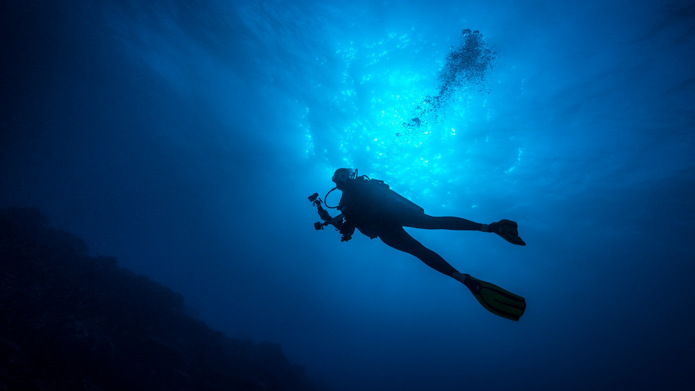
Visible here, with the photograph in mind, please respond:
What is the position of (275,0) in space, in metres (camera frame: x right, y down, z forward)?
(-3.43, -9.26, 10.44)

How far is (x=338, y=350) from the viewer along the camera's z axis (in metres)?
60.6

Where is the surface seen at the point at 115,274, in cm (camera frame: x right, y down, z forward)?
(-972, 331, 920)

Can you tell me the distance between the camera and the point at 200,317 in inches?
1323

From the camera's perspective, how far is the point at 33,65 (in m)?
13.4

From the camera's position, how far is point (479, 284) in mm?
3141

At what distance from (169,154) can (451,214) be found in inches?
1312

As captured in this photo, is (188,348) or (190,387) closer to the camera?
(190,387)

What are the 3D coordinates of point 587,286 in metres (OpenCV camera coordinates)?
(34.70, 13.22, 31.80)

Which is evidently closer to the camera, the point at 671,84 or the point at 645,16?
the point at 645,16

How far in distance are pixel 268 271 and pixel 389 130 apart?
4828 centimetres

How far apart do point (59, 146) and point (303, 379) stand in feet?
133

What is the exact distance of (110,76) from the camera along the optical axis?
1836 centimetres

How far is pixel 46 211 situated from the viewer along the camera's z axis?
42.5 meters

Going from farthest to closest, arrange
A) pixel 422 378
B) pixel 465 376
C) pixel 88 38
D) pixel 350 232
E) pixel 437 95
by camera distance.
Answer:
pixel 465 376
pixel 422 378
pixel 88 38
pixel 437 95
pixel 350 232

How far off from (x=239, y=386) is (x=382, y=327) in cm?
6082

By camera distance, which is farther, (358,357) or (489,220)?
(358,357)

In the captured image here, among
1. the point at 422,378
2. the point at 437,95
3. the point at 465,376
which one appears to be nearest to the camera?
the point at 437,95

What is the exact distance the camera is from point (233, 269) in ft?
179

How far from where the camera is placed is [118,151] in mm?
29797

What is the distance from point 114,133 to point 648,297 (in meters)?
77.1

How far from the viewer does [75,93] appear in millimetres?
20156

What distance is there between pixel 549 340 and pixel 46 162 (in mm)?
99637
